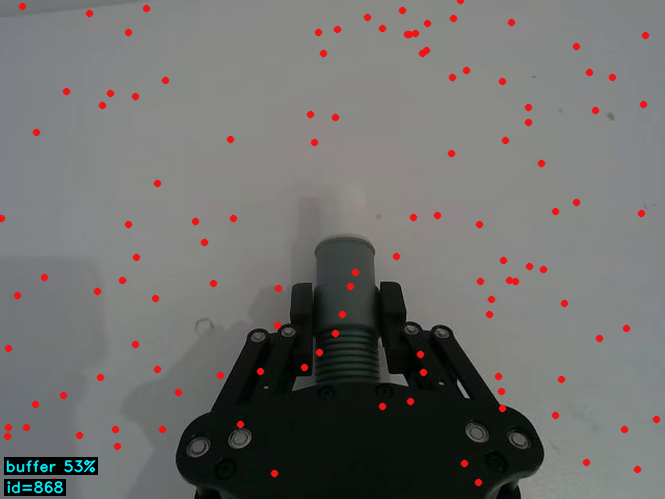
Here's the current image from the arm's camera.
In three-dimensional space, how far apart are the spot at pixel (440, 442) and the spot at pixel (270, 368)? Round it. 0.06 metres
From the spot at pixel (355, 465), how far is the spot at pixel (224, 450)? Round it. 0.03 metres
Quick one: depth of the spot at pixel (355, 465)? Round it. 0.09 metres
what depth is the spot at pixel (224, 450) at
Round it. 0.09 metres
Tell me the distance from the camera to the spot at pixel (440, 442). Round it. 0.09 metres
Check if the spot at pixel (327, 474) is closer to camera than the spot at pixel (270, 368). yes
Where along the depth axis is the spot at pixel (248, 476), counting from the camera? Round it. 0.09 metres
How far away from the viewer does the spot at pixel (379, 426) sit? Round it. 0.09 metres
